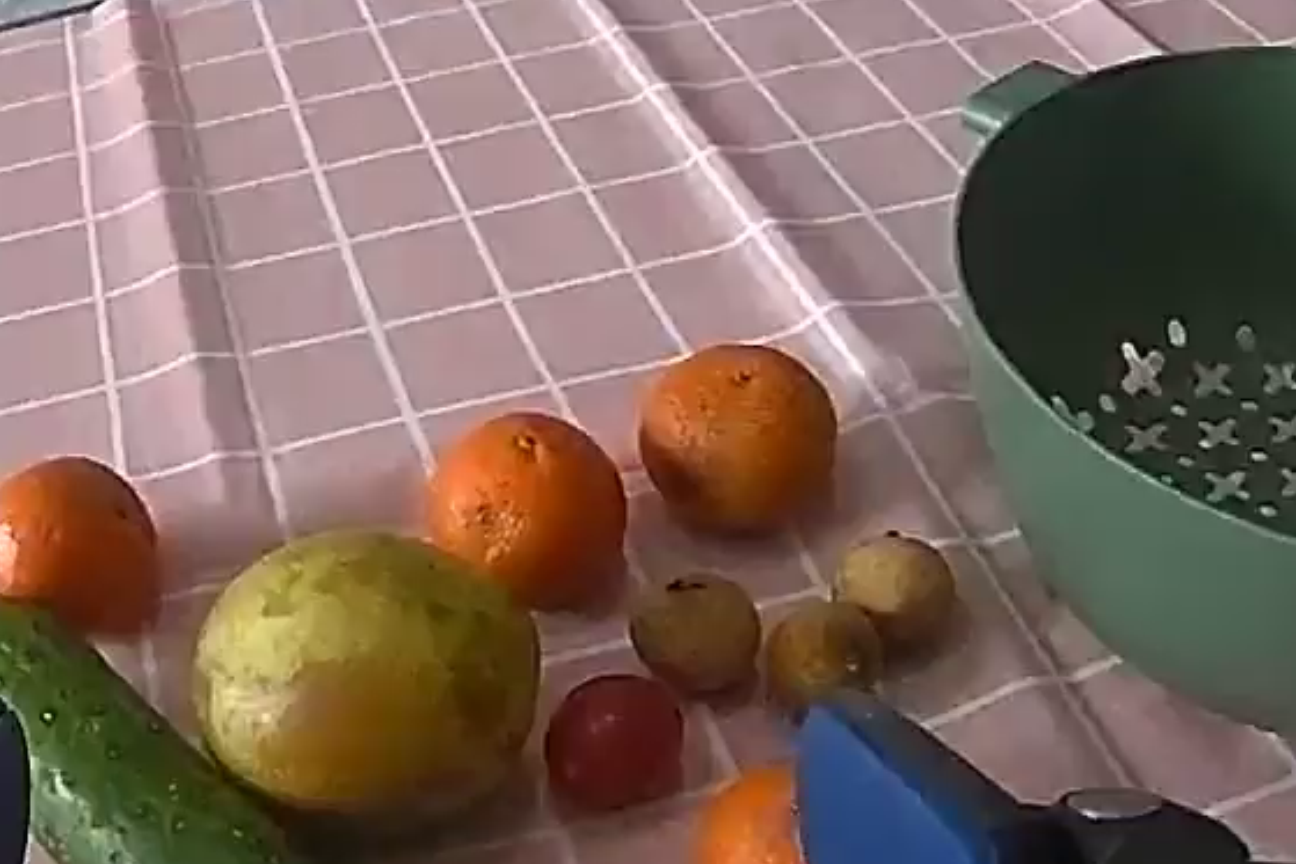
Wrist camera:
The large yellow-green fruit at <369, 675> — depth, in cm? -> 31.6 centimeters.
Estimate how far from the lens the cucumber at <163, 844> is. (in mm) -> 307 millimeters.
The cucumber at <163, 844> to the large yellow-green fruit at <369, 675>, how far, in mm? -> 50 millimeters.
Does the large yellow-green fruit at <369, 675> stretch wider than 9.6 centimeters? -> No.
